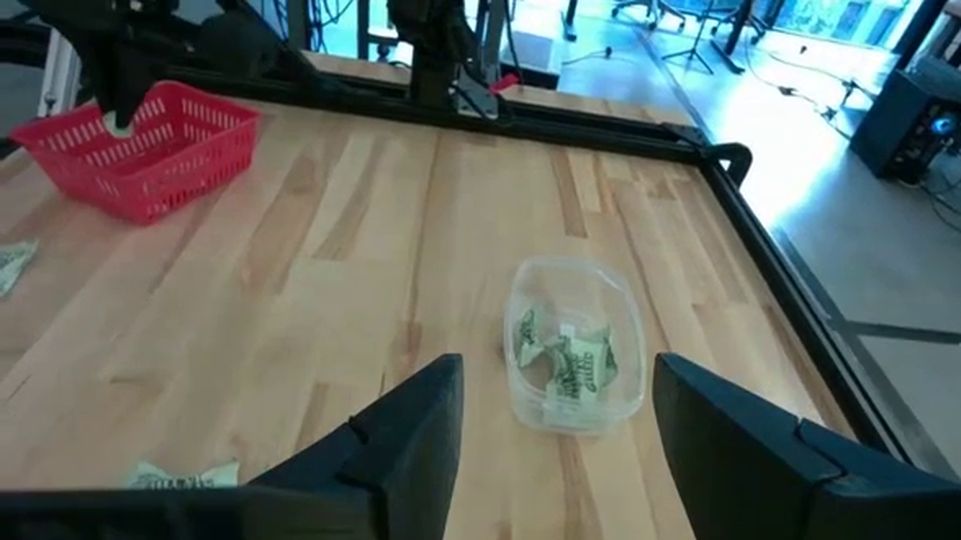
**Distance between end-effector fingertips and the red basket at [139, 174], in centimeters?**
Estimated at 44.6 centimeters.

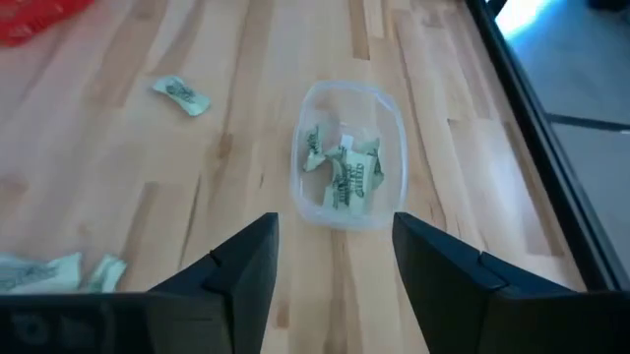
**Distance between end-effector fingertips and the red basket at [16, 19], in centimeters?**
Estimated at 41.1 centimeters.

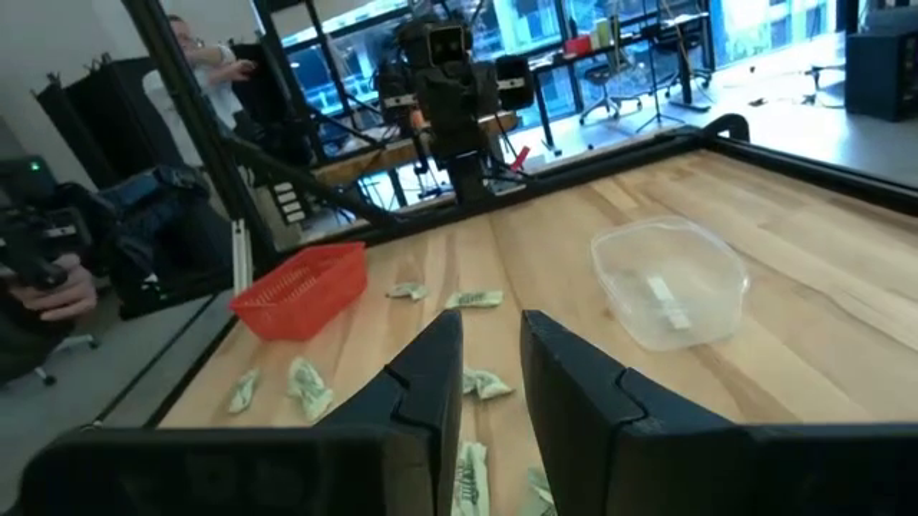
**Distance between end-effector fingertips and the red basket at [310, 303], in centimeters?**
Estimated at 44.8 centimeters.

